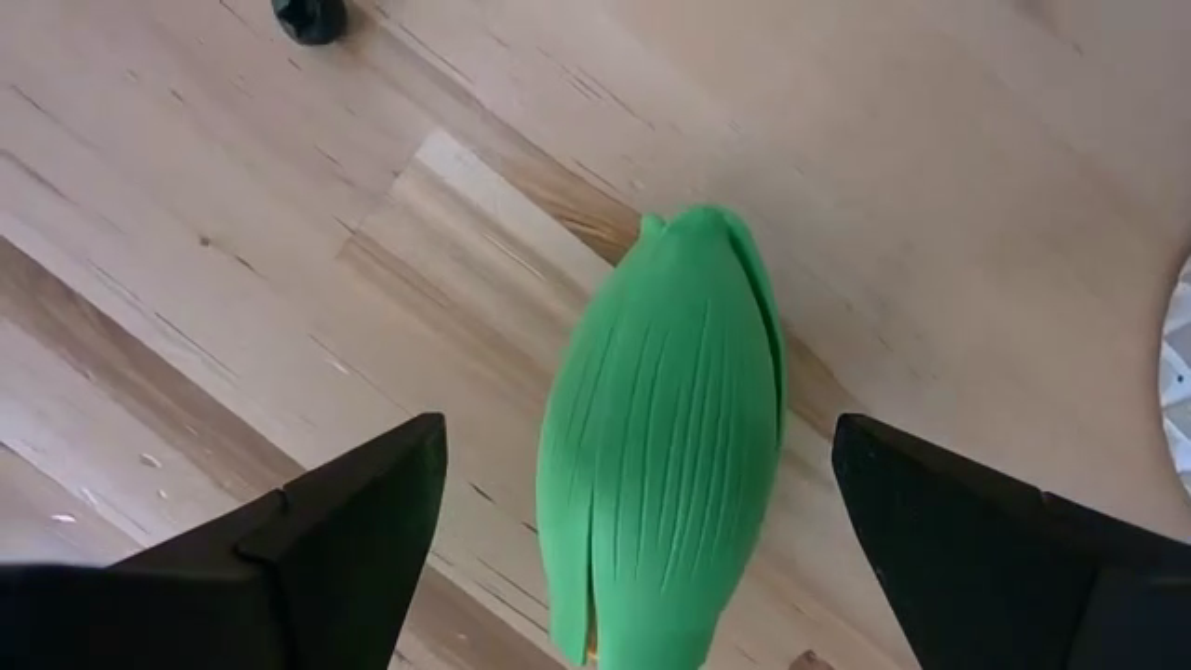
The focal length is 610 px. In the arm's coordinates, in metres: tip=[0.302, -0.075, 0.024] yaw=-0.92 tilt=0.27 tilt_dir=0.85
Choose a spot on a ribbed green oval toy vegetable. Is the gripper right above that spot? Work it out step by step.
Ribbed green oval toy vegetable: pixel (667, 393)
Where the gripper would land: (655, 445)
Error right in the picture ≈ 0.002 m
Error up in the picture ≈ 0.009 m
Picture right, in the arm's axes = (cos(yaw), sin(yaw)) = (cos(-0.92), sin(-0.92)) = (0.606, -0.796)
Picture up, in the arm's axes = (-sin(yaw), cos(yaw)) = (0.796, 0.606)
Move = error right * picture right + error up * picture up = 0.002 * (0.606, -0.796) + 0.009 * (0.796, 0.606) = (0.008, 0.004) m
Goal = tip + move = (0.302, -0.075) + (0.008, 0.004) = (0.310, -0.071) m
Distance to move = sqrt(0.008^2 + 0.004^2) = 0.009 m
Lined up (within 0.02 m)? 0.009 < 0.02, so yes
